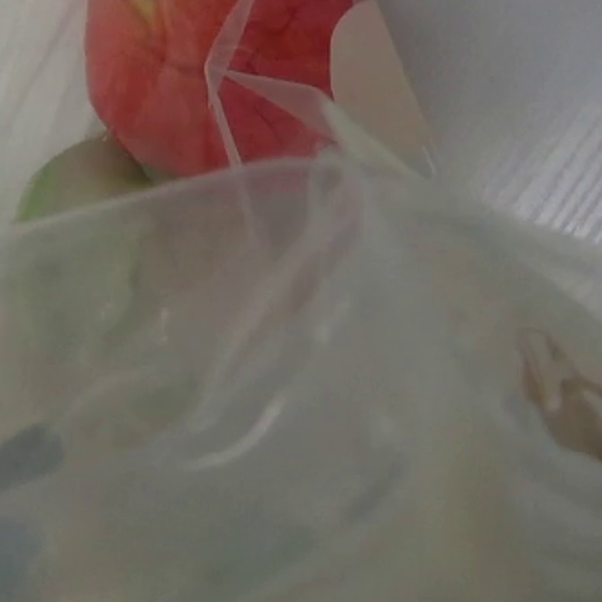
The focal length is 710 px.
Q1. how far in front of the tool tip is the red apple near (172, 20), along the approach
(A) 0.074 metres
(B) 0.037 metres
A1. A

